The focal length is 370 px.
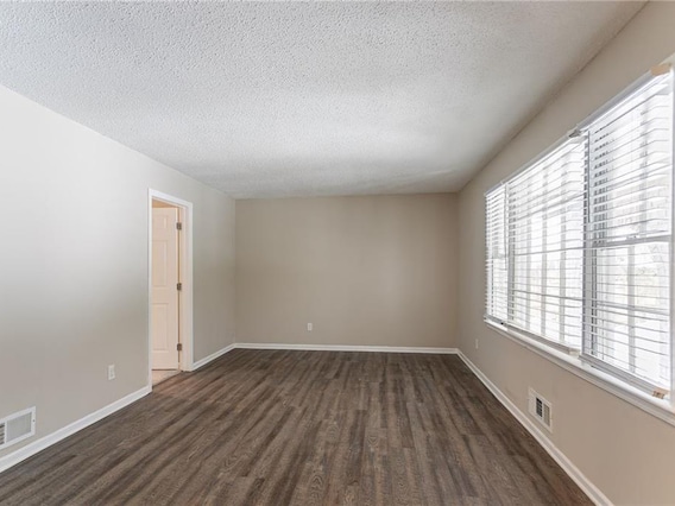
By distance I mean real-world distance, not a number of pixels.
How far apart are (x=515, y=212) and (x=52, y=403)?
400 centimetres

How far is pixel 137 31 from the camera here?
1799 mm

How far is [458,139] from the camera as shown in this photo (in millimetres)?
3340

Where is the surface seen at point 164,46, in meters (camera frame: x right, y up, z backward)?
(-0.90, 1.08, -1.92)

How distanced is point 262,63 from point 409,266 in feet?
13.8

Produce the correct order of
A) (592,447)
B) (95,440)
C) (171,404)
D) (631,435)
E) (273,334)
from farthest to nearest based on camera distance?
(273,334), (171,404), (95,440), (592,447), (631,435)

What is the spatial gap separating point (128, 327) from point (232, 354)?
7.56 ft

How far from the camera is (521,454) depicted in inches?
101

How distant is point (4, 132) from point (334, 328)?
460cm

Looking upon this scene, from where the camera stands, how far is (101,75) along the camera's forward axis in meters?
2.21

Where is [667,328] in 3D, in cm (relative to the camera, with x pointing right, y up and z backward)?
(135, -31, -155)

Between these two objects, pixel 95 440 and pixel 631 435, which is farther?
pixel 95 440

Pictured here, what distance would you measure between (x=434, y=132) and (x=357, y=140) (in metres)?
0.68

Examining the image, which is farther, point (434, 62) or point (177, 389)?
point (177, 389)

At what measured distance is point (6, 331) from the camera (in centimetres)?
233

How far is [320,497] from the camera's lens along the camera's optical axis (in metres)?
2.09

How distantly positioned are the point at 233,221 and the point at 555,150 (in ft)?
15.8

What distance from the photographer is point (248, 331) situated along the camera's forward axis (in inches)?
240

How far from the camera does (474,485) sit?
87.6 inches

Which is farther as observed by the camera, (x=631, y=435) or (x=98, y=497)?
(x=98, y=497)

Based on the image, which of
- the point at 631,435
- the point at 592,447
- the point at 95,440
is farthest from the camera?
the point at 95,440

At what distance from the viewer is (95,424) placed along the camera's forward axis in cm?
301

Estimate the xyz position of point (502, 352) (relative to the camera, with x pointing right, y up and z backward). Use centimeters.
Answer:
(157, -95, -359)
